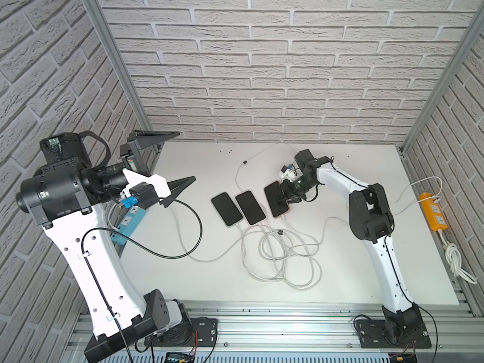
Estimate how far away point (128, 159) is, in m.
0.421
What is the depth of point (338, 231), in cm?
96.5
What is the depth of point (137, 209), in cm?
96.9
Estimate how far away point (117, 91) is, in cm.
95.9
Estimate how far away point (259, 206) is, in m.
1.007
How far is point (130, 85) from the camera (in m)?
0.994
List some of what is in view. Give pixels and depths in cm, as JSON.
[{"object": "long white charging cable", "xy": [292, 258], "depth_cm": 88.8}, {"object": "phone with pink case", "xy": [248, 204], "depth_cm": 101.8}]
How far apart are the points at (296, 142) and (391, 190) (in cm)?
46.4
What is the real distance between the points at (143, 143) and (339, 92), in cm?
83.1
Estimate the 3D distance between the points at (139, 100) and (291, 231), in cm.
79.5
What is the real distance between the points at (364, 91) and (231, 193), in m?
0.667
